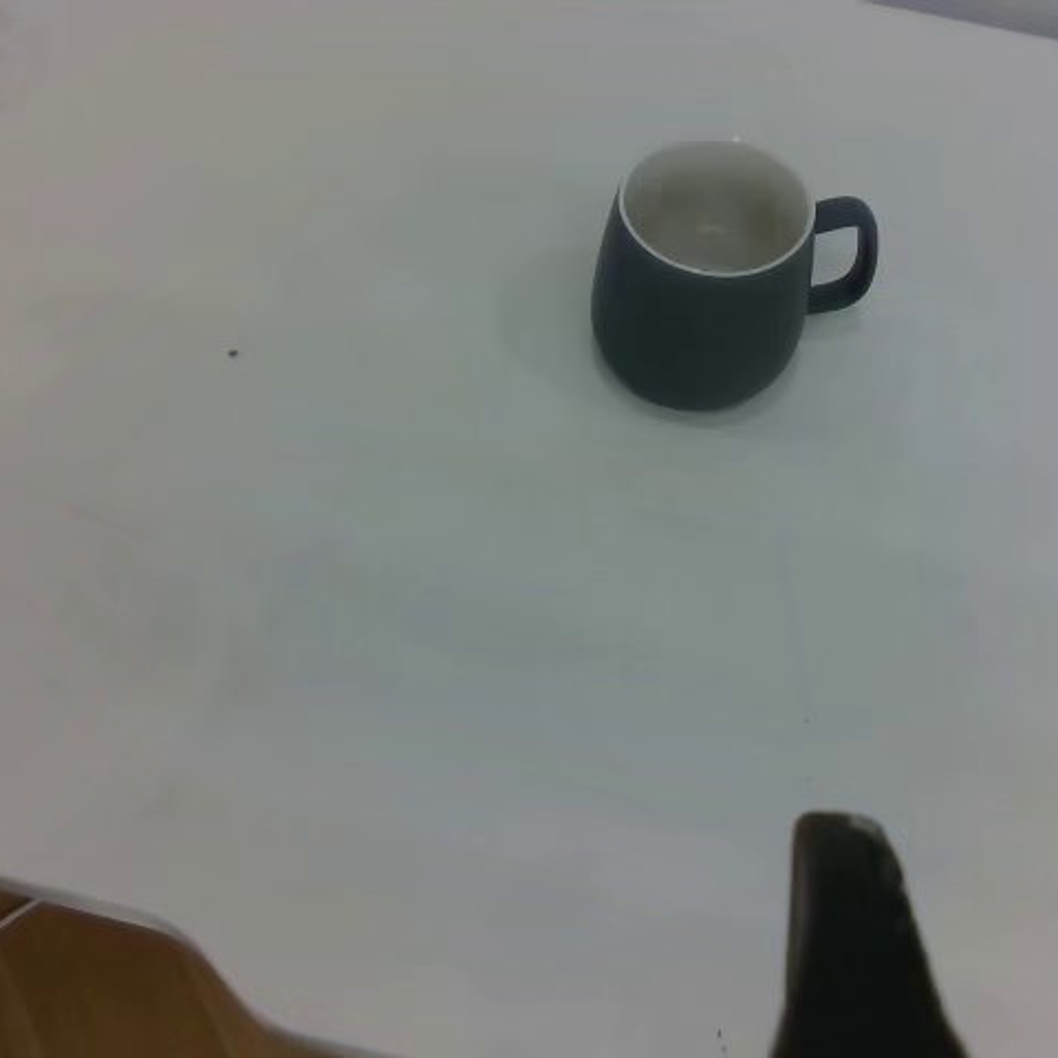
If you ran np.fliplr on the photo, which side would the mug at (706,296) appear on, left or right?
left
A person stands in front of the camera, facing it. Which of their hands, right or left, is farther from the handle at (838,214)?
right
If the image were mirrored left to right before planning, on which side, right or left, would the handle appear?
left
